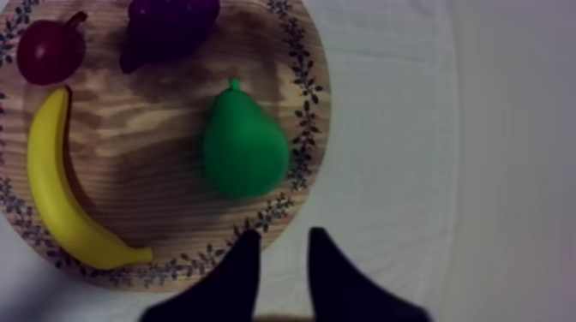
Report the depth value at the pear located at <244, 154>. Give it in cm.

21.8 centimetres

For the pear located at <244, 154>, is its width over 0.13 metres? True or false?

False

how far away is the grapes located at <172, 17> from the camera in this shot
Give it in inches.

7.7 inches

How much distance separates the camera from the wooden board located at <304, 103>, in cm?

28.0 centimetres

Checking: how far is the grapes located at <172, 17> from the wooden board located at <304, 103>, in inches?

5.2 inches

